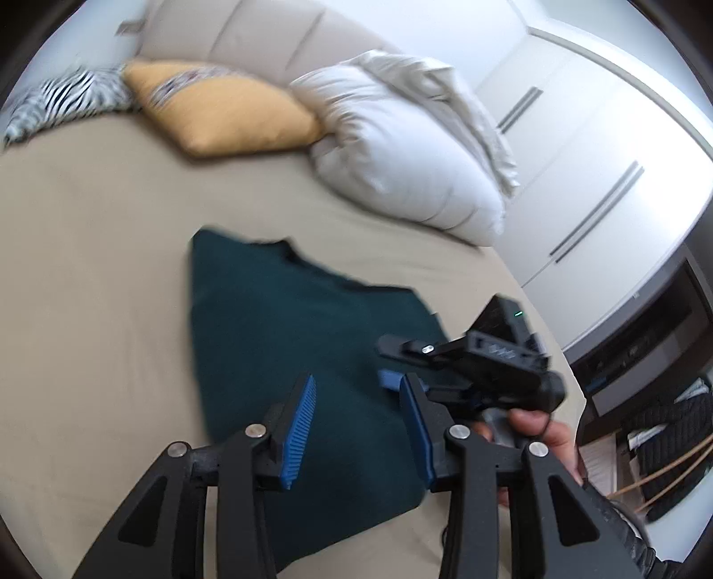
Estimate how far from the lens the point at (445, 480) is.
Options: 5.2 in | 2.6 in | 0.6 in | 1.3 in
2.6 in
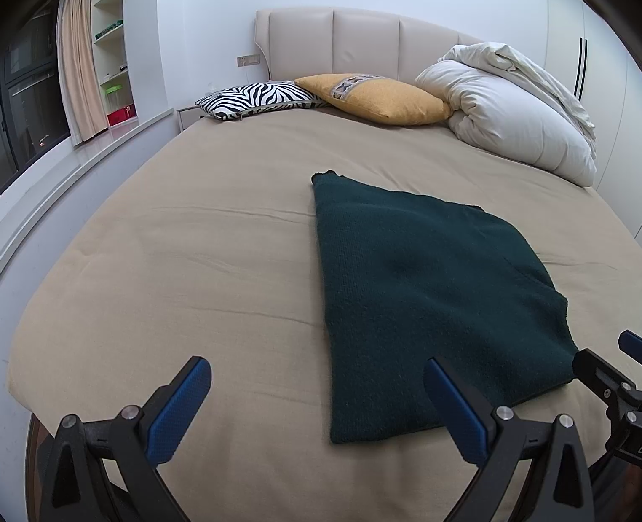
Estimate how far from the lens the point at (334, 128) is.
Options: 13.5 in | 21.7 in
21.7 in
